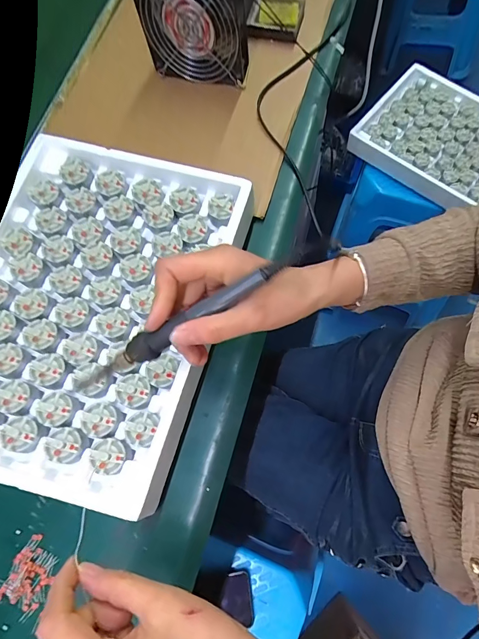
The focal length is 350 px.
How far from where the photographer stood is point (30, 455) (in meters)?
0.332

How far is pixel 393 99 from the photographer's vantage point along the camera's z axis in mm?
772

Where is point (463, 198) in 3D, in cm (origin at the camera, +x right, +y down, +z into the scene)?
(44.5, -23.2, 67.2)

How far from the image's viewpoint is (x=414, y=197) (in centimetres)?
72.7

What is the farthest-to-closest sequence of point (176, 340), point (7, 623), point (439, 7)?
point (439, 7)
point (7, 623)
point (176, 340)

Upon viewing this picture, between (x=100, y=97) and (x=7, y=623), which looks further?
(x=100, y=97)

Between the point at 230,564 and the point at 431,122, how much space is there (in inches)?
36.88

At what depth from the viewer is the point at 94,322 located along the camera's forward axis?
359mm

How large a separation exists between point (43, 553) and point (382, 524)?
0.348 metres

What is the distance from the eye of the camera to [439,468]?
29.6 centimetres

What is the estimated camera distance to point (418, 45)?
4.998ft

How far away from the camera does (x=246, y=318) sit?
0.256m

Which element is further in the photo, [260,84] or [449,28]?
[449,28]

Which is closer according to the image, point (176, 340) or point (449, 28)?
point (176, 340)

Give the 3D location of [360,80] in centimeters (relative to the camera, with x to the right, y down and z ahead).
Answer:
(44.1, -82.3, 130.6)

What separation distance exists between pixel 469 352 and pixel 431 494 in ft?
0.509

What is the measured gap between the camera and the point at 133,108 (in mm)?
564

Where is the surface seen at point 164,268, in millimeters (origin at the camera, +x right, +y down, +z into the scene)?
(-50, -32, 256)

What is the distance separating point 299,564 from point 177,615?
432 mm

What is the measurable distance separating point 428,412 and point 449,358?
7.4 centimetres

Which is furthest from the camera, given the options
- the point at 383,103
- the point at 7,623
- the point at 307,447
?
the point at 383,103

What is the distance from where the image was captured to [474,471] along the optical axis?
22.3 cm

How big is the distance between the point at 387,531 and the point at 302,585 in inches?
9.44
